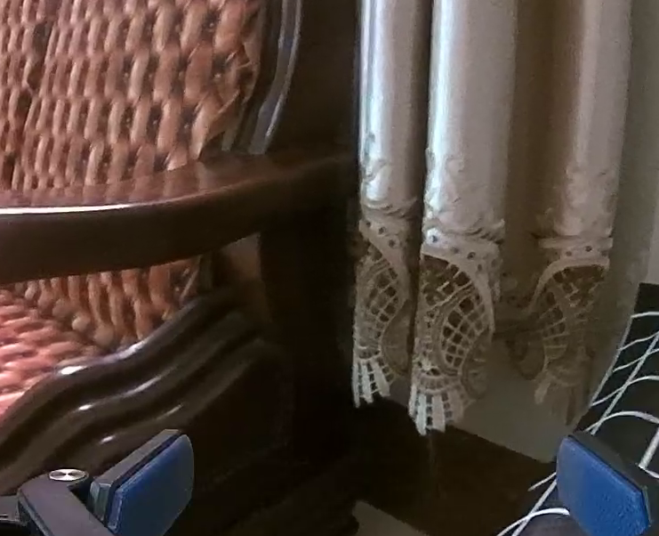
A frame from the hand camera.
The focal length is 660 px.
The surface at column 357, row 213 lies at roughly 54.4 cm from the camera.
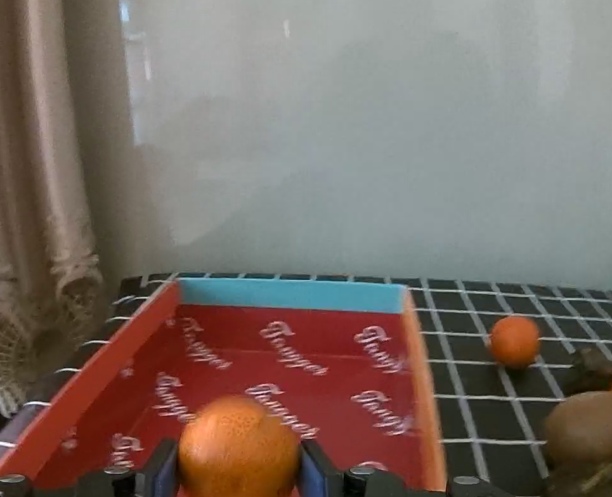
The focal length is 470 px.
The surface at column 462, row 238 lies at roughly 51.2 cm from the camera.
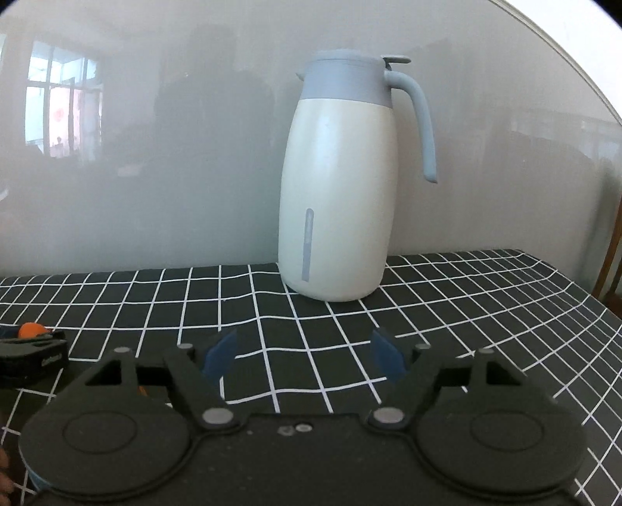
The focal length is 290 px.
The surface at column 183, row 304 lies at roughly 29.2 cm from the camera.
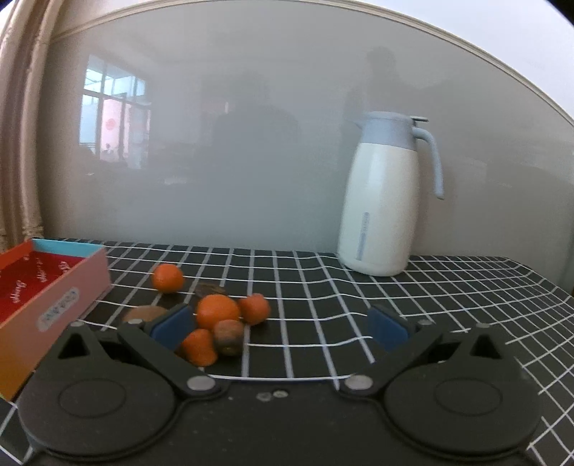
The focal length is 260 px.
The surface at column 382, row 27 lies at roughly 39.8 cm from the camera.
